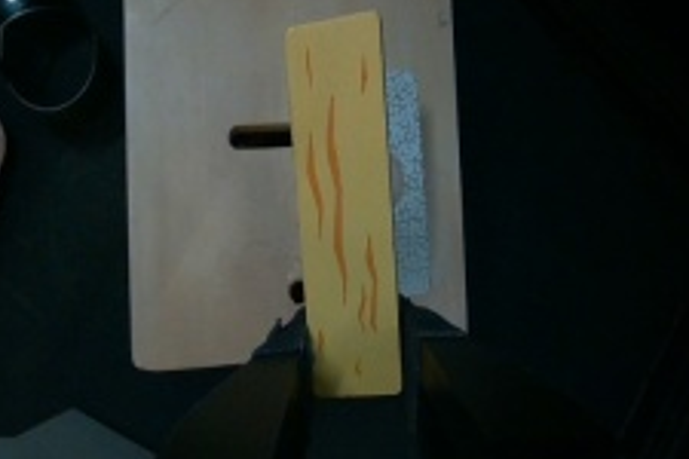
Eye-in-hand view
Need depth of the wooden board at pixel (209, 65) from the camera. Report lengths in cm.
21.0cm, roughly.

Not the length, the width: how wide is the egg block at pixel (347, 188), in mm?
23mm, roughly.

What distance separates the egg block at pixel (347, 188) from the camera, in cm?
Its depth is about 11.8cm.

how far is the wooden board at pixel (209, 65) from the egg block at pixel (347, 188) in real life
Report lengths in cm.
Estimated: 12.0cm.

